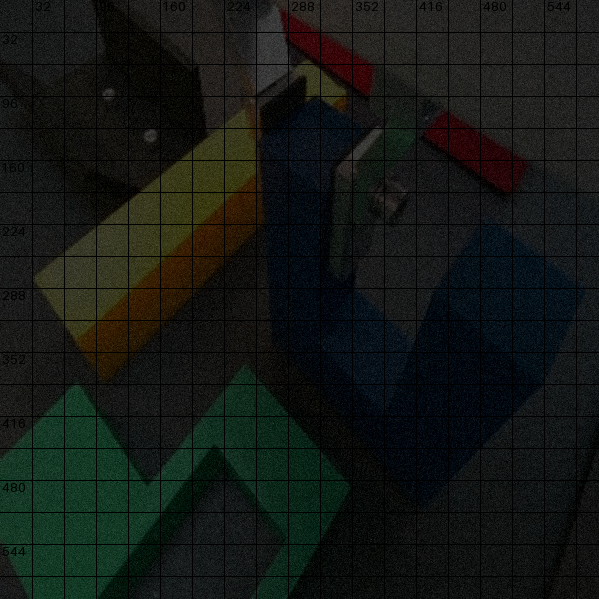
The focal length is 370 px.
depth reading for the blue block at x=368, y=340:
7.0 in
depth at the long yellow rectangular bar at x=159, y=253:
7.1 in
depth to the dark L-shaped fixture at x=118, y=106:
10.7 in
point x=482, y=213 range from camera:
10.0 in
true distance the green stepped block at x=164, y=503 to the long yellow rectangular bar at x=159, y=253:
3.5 in
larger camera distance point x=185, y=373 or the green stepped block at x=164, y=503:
Point x=185, y=373
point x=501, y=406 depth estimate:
4.2 in
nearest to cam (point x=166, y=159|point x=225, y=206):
Point x=225, y=206
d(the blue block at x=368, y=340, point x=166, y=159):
6.6 in
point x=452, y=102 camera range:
2.7 in
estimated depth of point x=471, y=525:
6.8 in
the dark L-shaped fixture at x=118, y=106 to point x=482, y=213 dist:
10.7 in
